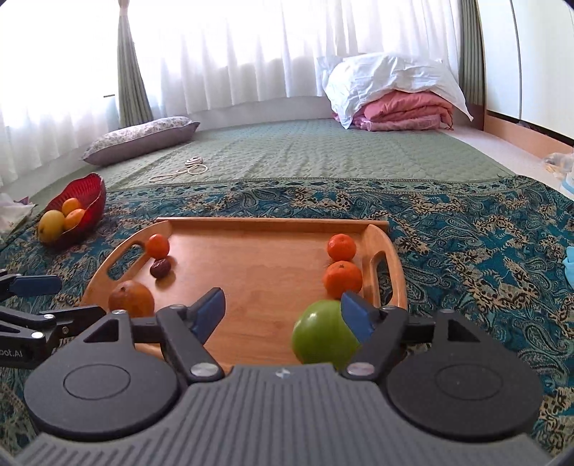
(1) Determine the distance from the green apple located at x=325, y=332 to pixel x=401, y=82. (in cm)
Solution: Just about 129.6 cm.
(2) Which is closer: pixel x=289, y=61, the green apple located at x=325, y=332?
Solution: I'd say the green apple located at x=325, y=332.
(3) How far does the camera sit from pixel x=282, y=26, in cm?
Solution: Roughly 124.7 cm from the viewpoint.
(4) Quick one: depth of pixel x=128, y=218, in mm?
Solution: Approximately 493 mm.
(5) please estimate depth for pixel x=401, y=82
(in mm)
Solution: I'd say 1066 mm.
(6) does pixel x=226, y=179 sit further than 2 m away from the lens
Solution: No
